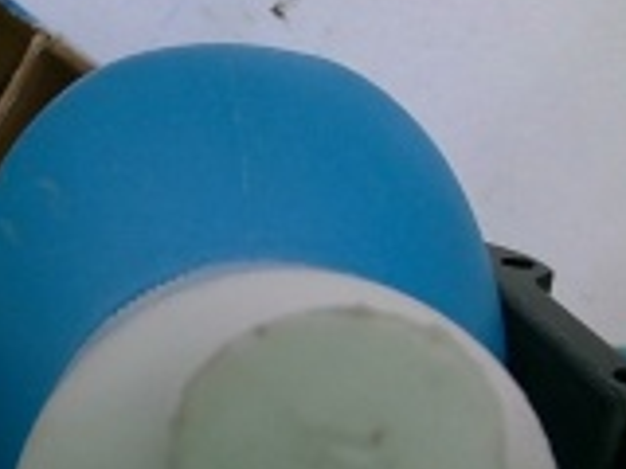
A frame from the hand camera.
Would you say the surface at column 596, row 463 sits under 4 centimetres away from the camera?
No
Judging by depth only, is the surface at column 432, row 17 nearer to the viewer than the surface at column 616, row 400?
No
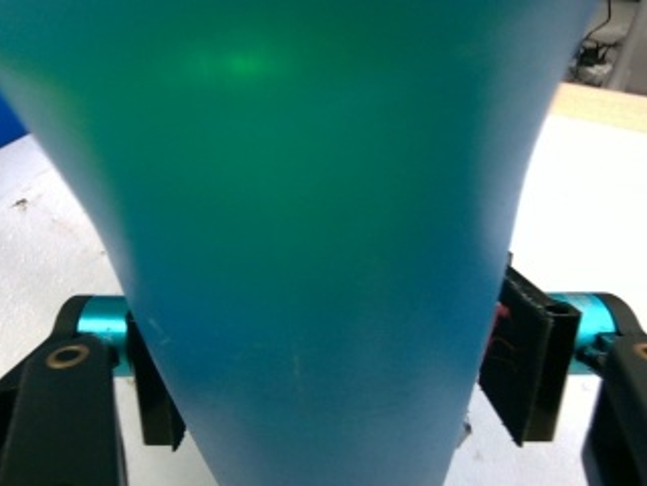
Would you say the surface at column 23, row 179 sits under 38 centimetres away from the camera?
Yes
Judging by depth only, is the surface at column 544, row 446 nearer to the viewer than the surface at column 11, row 211?
Yes
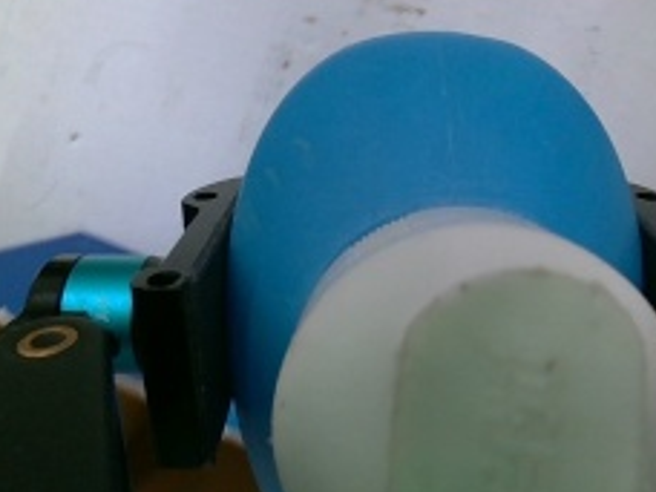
Would you say the surface at column 571, row 199 sits under 18 centimetres away from the camera?
Yes
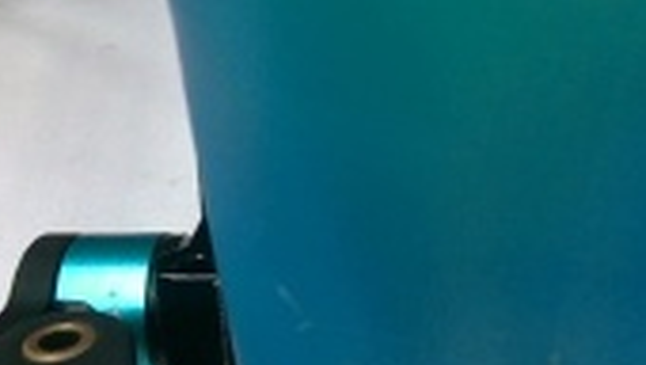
Would you say the surface at column 617, row 351 sits under 4.7 centimetres away from the camera?
No
